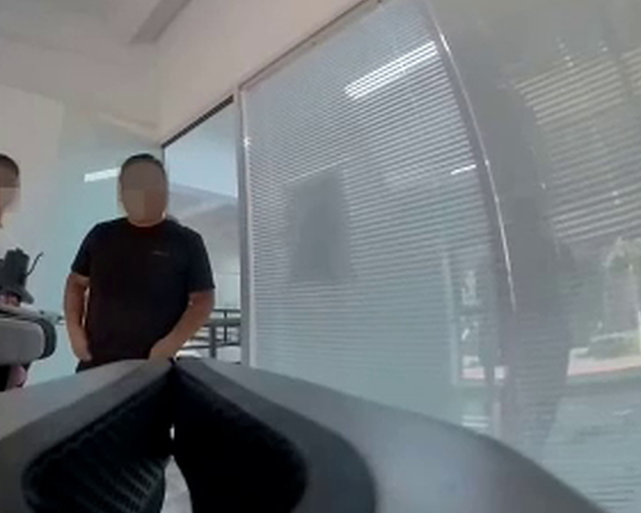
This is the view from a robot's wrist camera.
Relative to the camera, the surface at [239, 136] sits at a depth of 1.740 metres.
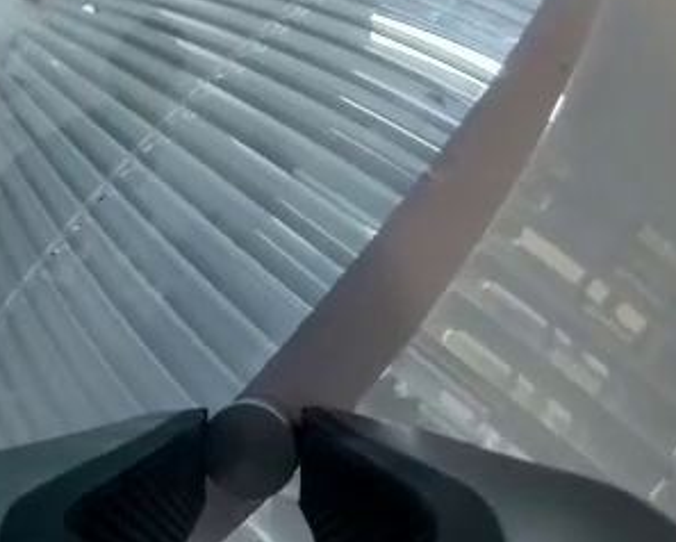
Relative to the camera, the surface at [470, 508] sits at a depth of 0.054 metres.
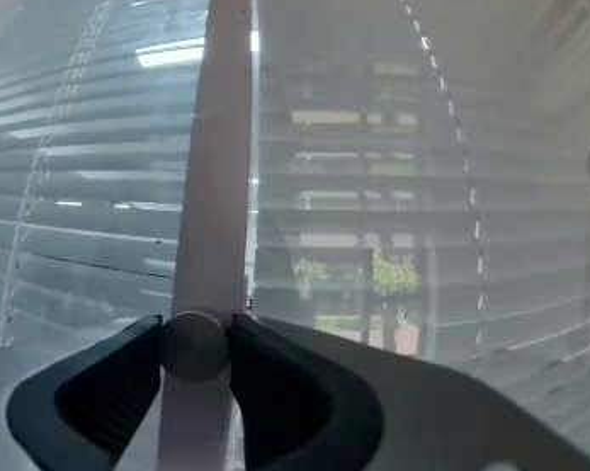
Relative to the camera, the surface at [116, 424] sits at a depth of 0.063 metres.
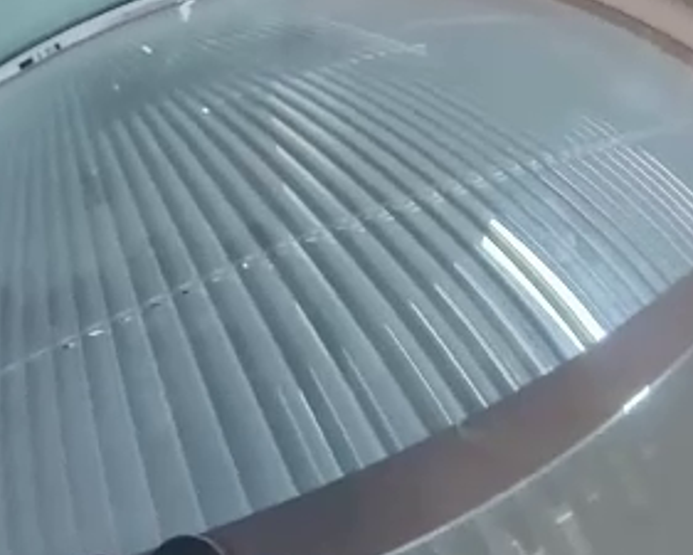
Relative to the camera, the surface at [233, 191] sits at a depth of 0.309 metres.
